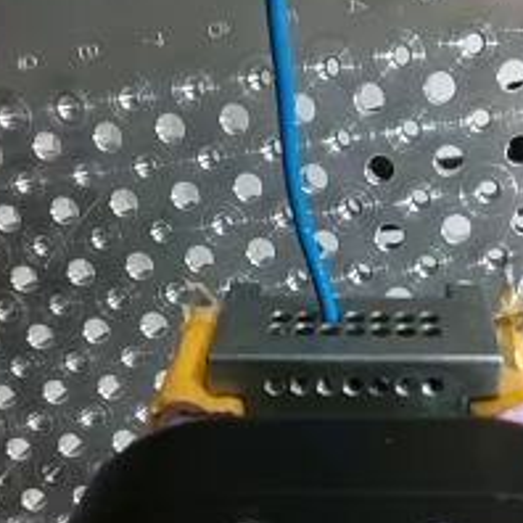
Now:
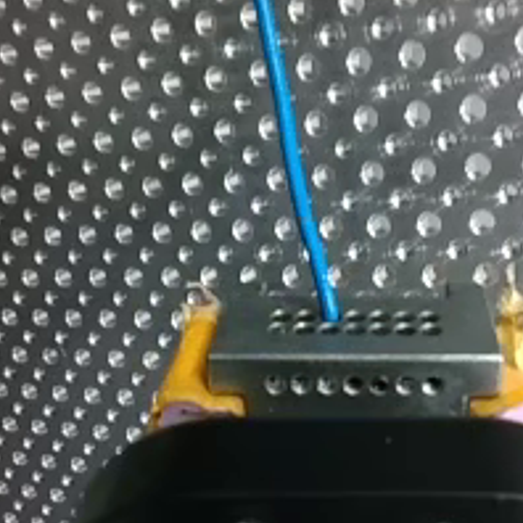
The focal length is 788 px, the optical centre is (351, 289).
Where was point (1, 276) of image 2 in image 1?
out of view
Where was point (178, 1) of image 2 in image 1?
out of view
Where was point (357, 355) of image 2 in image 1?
moved
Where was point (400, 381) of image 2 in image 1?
moved
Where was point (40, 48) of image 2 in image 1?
out of view
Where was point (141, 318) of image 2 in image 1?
out of view
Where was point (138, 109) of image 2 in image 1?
out of view
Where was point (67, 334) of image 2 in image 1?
out of view
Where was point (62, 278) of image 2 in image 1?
out of view
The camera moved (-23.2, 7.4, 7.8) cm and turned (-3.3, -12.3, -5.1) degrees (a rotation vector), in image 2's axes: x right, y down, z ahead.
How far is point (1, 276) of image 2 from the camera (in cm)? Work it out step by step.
Same point in image 1: out of view, so can't triangulate
Estimated depth ≈ 39.0 cm
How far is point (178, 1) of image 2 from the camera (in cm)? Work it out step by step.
Same point in image 1: out of view, so can't triangulate
Estimated depth ≈ 30.3 cm
